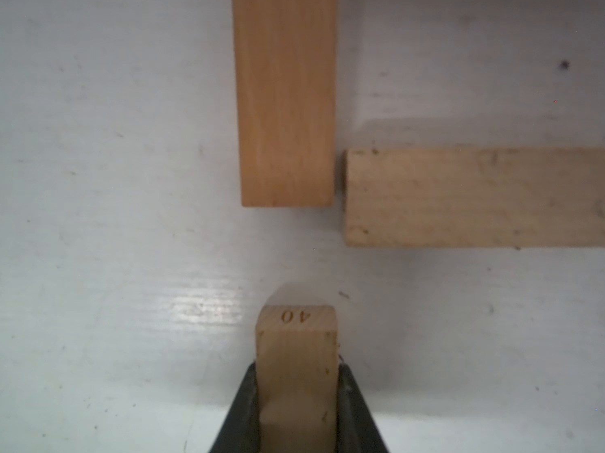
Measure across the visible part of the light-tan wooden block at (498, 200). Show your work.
Real size ≈ 2.3 cm
Opposite edges: (498, 148), (498, 246)
Size in pixels = 246 - 148 = 98 px
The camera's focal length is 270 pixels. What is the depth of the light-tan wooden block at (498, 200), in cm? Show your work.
Distance = focal length * real size / size in pixels = 270 * 2.3 / 98 = 6.3 cm
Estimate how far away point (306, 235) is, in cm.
8.6
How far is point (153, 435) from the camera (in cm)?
10.5
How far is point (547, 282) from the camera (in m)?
0.086
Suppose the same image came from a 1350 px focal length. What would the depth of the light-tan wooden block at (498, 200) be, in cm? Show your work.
Distance = focal length * real size / size in pixels = 1350 * 2.3 / 98 = 31.7 cm
